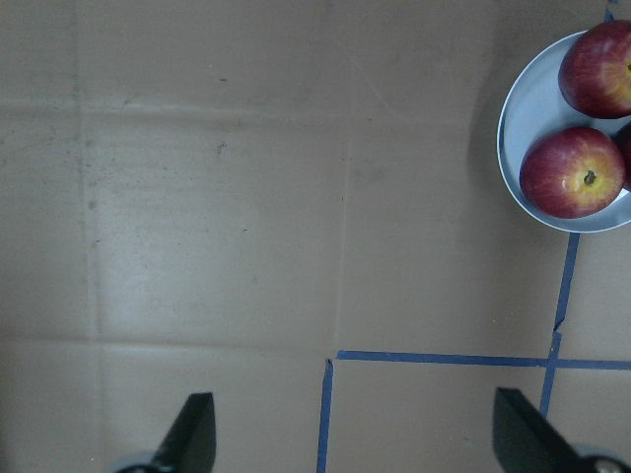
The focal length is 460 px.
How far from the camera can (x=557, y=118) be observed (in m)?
0.427

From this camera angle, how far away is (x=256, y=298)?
1.518 ft

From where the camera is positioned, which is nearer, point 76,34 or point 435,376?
point 76,34

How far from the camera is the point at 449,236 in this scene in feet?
1.489

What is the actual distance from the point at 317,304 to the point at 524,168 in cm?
23.5

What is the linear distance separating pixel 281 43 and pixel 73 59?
189mm

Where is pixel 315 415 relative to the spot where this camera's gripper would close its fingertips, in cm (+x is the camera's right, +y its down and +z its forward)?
(-1.8, 13.6, 33.2)

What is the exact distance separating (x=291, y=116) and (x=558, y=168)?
0.778ft

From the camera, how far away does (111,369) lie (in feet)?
1.558

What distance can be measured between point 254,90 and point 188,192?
0.116 metres

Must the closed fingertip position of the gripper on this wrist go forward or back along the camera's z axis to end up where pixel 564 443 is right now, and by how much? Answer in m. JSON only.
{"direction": "back", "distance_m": 0.047}

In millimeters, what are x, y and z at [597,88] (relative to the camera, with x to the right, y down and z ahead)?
(225, -118, 369)

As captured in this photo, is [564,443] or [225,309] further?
[225,309]

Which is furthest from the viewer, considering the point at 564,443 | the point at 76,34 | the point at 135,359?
the point at 135,359

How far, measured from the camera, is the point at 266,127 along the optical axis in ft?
1.406

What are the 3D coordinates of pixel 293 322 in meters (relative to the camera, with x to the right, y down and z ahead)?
(-0.029, 0.092, 0.469)

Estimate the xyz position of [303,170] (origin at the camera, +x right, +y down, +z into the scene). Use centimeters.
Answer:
(-1.8, -6.0, 43.7)

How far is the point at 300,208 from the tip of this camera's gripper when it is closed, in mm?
299

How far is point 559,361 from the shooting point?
1.591ft

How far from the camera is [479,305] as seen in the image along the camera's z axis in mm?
470

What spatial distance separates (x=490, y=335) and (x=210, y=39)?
0.401 m

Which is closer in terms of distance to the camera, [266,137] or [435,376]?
[266,137]

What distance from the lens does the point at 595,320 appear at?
1.561 ft

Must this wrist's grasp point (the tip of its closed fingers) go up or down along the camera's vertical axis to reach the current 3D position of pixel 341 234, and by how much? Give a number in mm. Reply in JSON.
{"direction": "up", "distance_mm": 59}

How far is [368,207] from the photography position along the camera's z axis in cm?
44.6

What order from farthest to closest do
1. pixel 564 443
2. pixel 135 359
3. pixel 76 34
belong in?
pixel 135 359 → pixel 76 34 → pixel 564 443

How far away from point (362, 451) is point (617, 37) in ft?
1.516
